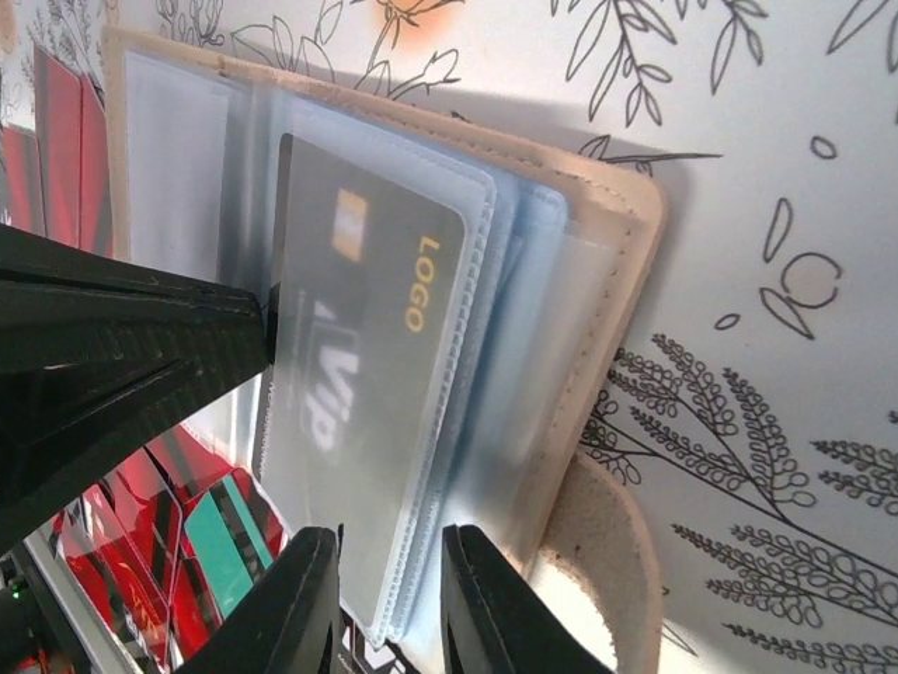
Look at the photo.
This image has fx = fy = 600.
> In Hebrew reading order, which of the red VIP card @ x=58, y=84 or the black Vip card @ x=372, y=238 would be read last?
The red VIP card
> When pixel columns are numbered from the right, which object has the smaller column index, the red VIP card @ x=58, y=84 or the black Vip card @ x=372, y=238?
The black Vip card
> If you crop this photo a little at a time from the top edge, which of the black Vip card @ x=372, y=238 or the red VIP card @ x=58, y=84 gets cut off first?
The red VIP card
